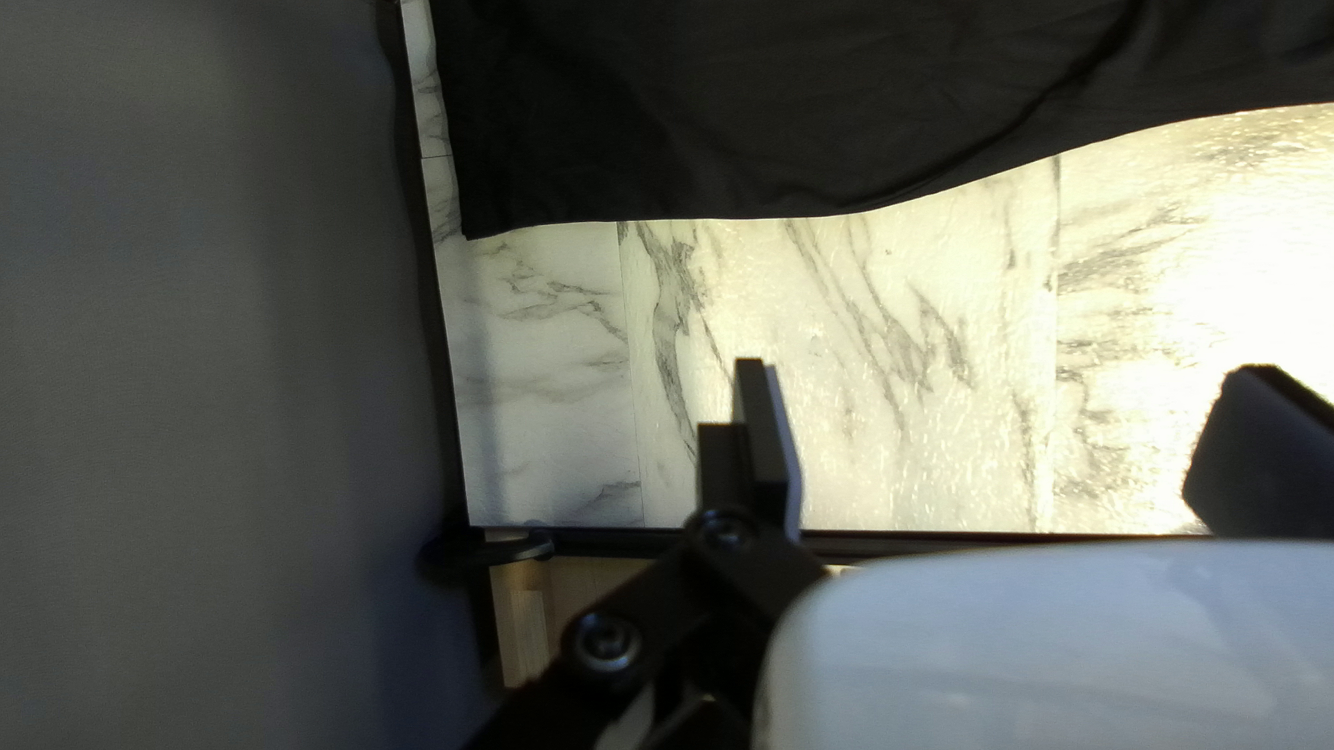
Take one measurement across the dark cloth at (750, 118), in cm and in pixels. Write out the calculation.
Actual size ≈ 50.7 cm
Edges: (449, 118), (1189, 118)
Size in the image = 1189 − 449 = 740 px
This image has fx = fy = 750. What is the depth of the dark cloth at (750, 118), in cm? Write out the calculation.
Distance from the camera = focal length × actual size ÷ size in the image = 750 × 50.7 ÷ 740 = 51.4 cm
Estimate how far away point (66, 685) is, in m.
0.361
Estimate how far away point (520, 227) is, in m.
0.587
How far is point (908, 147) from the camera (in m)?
0.510
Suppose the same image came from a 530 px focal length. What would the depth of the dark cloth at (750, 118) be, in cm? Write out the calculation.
Distance from the camera = focal length × actual size ÷ size in the image = 530 × 50.7 ÷ 740 = 36.3 cm
